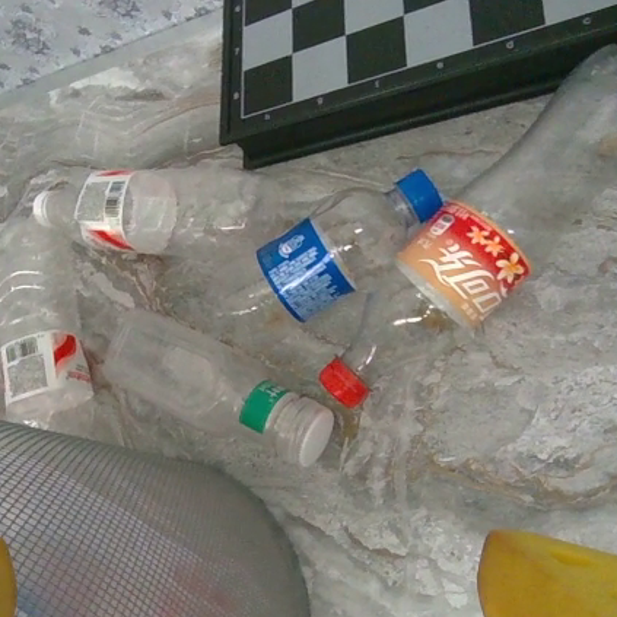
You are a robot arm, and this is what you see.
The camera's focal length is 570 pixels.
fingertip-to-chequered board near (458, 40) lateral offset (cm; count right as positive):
13.5
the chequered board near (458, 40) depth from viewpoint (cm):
35.1
